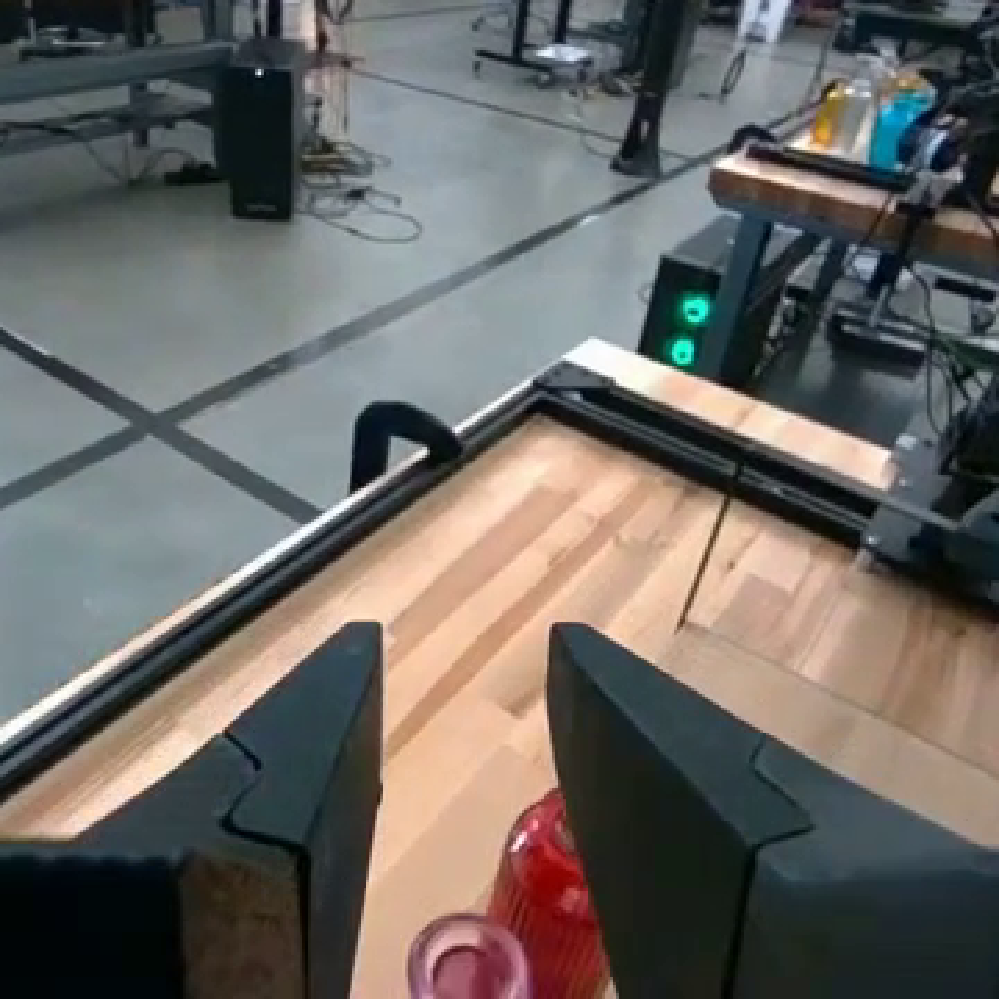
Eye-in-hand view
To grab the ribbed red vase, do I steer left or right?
right
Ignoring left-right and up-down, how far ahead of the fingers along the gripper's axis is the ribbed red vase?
14.0 cm
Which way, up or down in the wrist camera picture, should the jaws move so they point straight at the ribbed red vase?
down
